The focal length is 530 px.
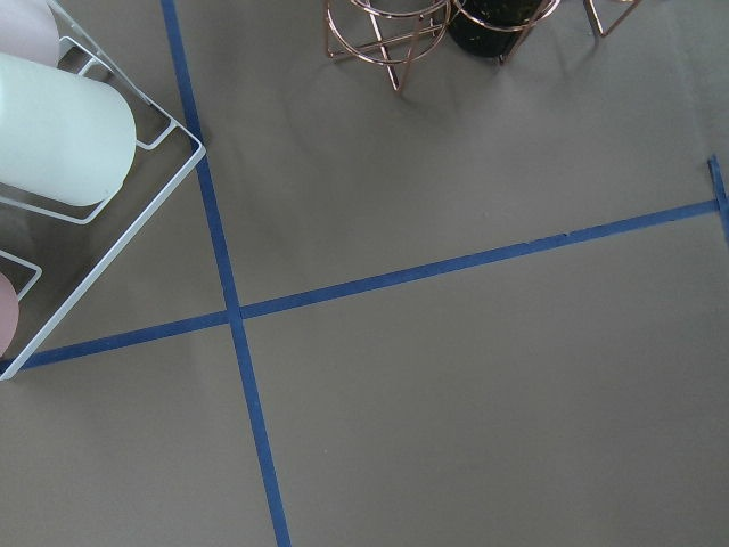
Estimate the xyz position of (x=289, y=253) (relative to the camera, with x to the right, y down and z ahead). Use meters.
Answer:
(-0.057, -0.018, 0.403)

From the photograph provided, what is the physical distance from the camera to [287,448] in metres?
0.40

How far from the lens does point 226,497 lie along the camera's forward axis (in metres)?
0.39

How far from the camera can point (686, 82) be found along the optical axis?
1.406ft

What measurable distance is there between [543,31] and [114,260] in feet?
1.24

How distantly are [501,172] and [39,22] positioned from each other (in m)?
0.32

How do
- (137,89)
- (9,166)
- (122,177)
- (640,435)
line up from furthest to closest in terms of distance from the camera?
(640,435), (137,89), (122,177), (9,166)

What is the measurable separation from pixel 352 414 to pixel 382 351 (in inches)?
2.04

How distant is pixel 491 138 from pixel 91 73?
31.0cm

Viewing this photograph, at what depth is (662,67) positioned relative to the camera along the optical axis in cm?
42.8

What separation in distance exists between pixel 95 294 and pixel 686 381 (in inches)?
18.04

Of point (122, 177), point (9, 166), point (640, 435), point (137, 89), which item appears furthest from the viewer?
point (640, 435)

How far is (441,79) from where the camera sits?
41.7 centimetres

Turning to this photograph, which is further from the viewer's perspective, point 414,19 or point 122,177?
point 414,19

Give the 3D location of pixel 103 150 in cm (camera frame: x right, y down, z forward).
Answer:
(-14.5, -7.0, 29.3)

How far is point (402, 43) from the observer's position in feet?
1.36

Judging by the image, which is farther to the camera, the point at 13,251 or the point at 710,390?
the point at 710,390

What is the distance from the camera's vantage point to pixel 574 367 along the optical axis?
0.41 metres

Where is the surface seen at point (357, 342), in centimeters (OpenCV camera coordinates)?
(-0.6, 5.0, 40.2)

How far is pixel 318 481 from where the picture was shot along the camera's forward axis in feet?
1.29

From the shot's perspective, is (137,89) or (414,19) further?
(414,19)

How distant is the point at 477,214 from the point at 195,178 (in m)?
0.22

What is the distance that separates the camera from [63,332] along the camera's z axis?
390 millimetres
